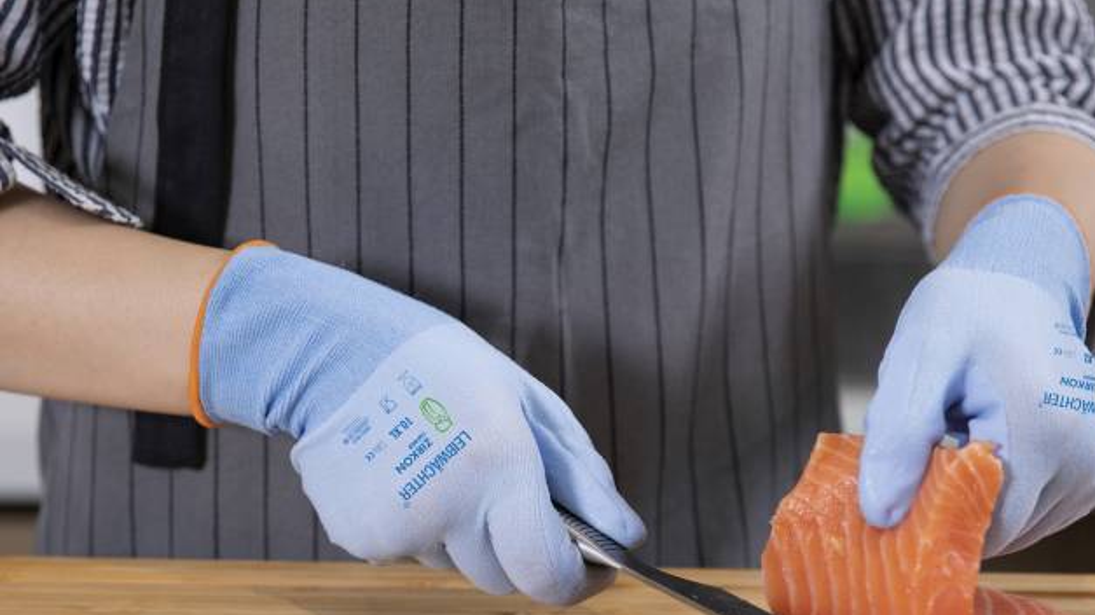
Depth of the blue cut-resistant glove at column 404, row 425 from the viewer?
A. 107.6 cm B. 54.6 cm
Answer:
A.
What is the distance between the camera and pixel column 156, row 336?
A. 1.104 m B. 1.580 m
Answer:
A.
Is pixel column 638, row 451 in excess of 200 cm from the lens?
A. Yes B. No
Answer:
B.
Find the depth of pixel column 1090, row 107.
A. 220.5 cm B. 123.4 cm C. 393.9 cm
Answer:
B.
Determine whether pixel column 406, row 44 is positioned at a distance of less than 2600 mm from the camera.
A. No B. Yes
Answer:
B.
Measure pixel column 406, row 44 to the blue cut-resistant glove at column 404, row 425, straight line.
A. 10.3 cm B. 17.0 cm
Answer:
B.
